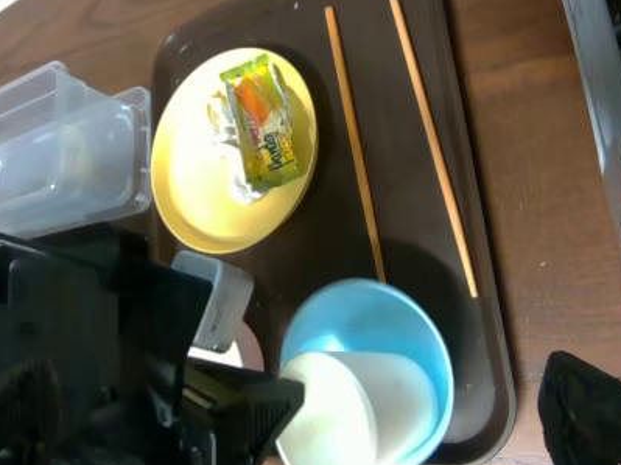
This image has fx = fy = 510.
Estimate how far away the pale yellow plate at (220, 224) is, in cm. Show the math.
Real span ≈ 18.1 cm
Edges: (234, 50), (234, 251)
Apparent span = 251 − 50 = 201 px
Depth = focal length × real span / apparent span = 510 × 18.1 / 201 = 45.9 cm
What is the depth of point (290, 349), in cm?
35.7
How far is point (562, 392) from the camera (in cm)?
8.8
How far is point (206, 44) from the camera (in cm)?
50.4
